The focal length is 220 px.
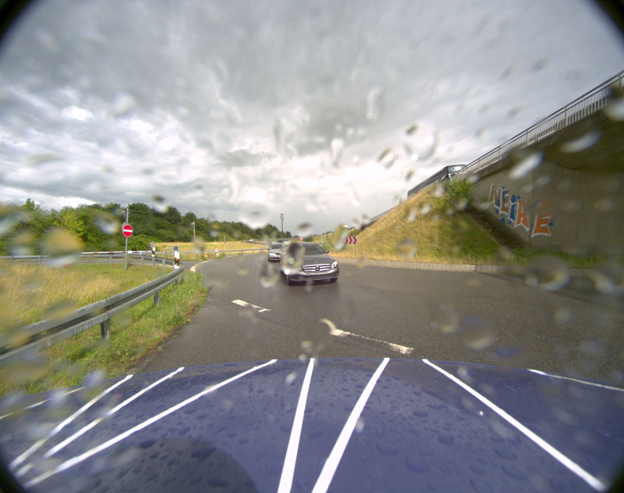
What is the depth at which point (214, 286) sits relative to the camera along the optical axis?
8.67 meters

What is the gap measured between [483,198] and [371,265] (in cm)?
1188

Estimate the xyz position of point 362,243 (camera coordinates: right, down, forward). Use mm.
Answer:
(4645, -534, 20750)

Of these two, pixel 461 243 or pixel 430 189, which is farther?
pixel 430 189

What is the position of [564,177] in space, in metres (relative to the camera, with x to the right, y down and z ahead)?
(13.99, -3.97, 12.19)

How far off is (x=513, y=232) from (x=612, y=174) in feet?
16.5

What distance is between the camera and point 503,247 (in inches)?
498

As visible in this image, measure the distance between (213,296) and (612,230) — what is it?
20349 mm

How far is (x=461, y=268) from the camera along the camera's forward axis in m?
9.37

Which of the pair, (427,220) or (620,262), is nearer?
(620,262)

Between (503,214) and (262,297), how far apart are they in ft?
55.4

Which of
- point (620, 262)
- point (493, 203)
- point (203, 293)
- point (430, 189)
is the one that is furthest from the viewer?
point (430, 189)

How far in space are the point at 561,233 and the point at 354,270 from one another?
12039mm

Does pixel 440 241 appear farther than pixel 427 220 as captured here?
No

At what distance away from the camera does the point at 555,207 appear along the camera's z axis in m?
12.3

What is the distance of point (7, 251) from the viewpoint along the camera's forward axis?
27643 mm

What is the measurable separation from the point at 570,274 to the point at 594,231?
8.14m

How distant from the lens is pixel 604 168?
11.9m

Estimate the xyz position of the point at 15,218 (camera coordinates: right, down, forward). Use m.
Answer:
(-42.23, -4.24, 31.11)

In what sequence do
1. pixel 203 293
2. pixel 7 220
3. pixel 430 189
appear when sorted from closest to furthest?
pixel 203 293 → pixel 430 189 → pixel 7 220

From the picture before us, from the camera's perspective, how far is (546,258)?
10941 mm

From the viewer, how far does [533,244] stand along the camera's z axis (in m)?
12.6

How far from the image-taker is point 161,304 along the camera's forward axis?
5.87 m
